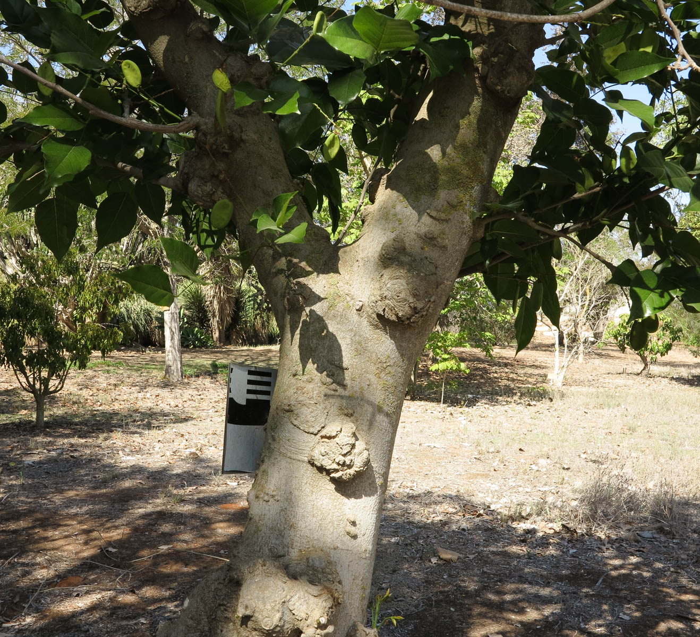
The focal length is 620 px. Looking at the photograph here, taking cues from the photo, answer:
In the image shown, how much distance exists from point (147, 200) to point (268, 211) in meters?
0.59

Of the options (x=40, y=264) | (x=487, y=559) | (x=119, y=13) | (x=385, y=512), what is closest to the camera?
(x=487, y=559)

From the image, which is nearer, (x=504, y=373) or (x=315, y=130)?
(x=315, y=130)

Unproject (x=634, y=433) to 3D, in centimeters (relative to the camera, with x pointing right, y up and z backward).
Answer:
(386, -156, -839)

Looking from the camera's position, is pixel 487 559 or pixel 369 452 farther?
pixel 487 559

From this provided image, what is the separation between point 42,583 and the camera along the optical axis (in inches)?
124

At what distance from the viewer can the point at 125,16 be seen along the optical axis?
294 inches

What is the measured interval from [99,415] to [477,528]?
18.5ft

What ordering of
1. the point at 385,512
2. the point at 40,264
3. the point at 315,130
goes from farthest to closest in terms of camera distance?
1. the point at 40,264
2. the point at 385,512
3. the point at 315,130

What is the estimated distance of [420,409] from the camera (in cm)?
1021

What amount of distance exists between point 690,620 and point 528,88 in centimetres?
299

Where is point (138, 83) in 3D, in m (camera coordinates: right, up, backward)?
(-0.43, 0.48, -1.26)

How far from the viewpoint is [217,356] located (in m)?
16.2

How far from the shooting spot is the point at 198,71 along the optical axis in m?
1.33

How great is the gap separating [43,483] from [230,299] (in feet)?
43.0

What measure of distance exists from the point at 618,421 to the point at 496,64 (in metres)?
9.09

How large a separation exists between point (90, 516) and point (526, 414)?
23.9 ft

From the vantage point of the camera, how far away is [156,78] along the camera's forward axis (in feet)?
5.26

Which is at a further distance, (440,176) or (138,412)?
(138,412)

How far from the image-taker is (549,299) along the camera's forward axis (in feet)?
5.29

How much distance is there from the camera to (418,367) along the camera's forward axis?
13.2 meters

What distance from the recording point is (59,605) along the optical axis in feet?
9.58

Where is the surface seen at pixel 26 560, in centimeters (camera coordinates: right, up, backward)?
(-180, -134, -344)
